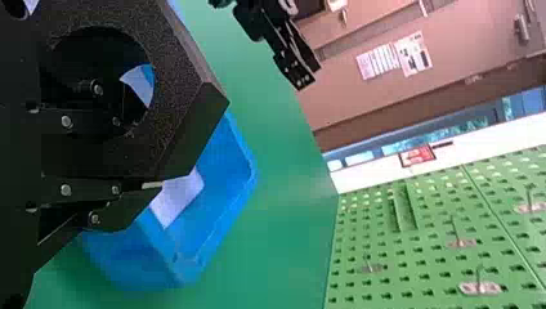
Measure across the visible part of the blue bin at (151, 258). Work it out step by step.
Physical size ≈ 24.8 cm
Opposite edges: (111, 280), (253, 161)
Size in the image = √((253 − 111)² + (280 − 161)²) = 185 px
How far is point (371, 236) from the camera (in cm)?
96.4
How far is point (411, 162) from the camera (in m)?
1.496
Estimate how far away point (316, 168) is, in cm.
112.7
